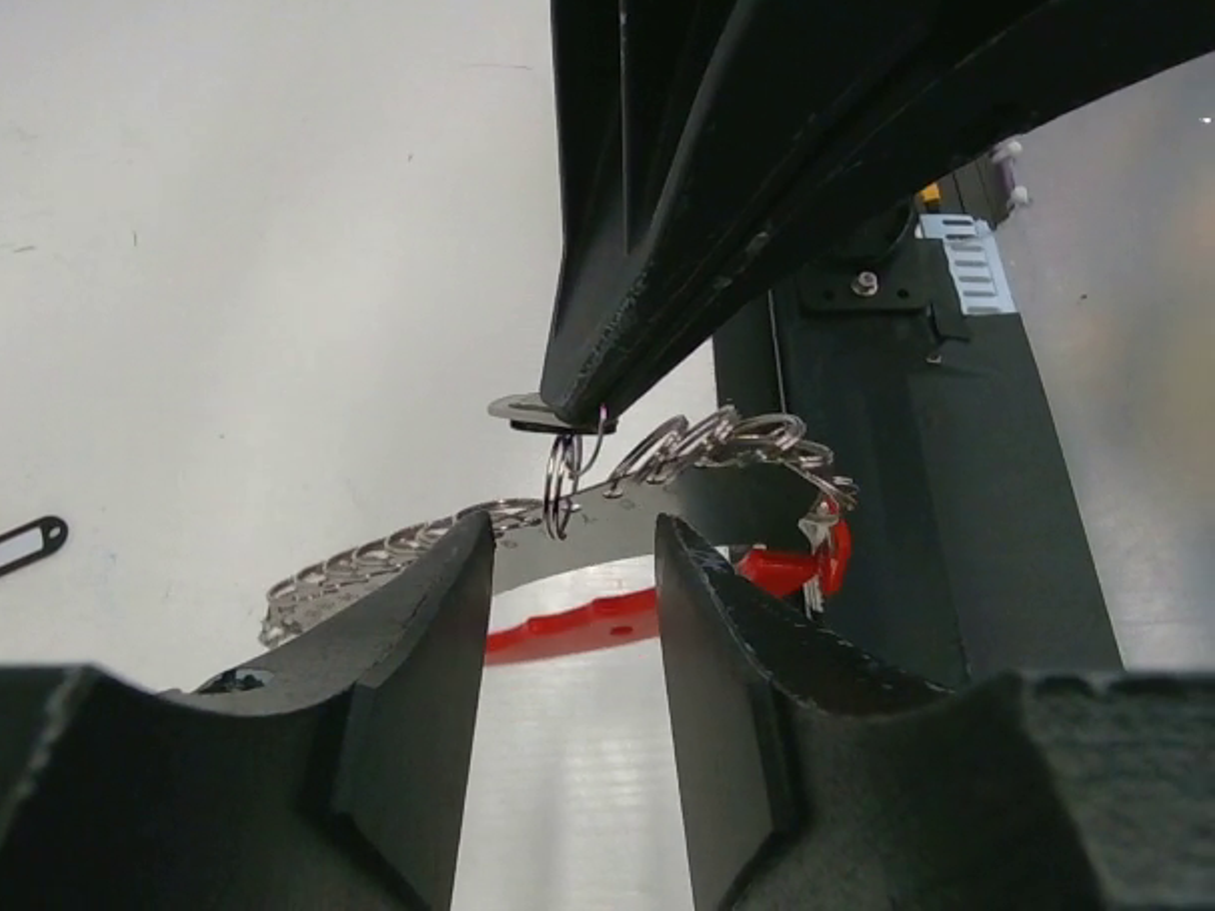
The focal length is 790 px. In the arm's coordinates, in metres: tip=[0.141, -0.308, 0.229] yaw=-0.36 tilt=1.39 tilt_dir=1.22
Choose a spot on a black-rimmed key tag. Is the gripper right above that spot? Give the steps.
Black-rimmed key tag: pixel (7, 551)
Spot straight below the gripper: (592, 727)
Offset right in the image ≈ -0.287 m
Offset up in the image ≈ 0.081 m
Image right, in the arm's axes = (cos(yaw), sin(yaw)) = (cos(-0.36), sin(-0.36)) = (0.936, -0.352)
Image up, in the arm's axes = (-sin(yaw), cos(yaw)) = (0.352, 0.936)
Move = offset right * image right + offset up * image up = -0.287 * (0.936, -0.352) + 0.081 * (0.352, 0.936) = (-0.240, 0.177) m
Target = tip + move = (0.141, -0.308) + (-0.240, 0.177) = (-0.099, -0.131) m
Length of the move = sqrt((-0.240)^2 + 0.177^2) = 0.298 m
Lined up (within 0.02 m)? 0.298 >= 0.02, so no
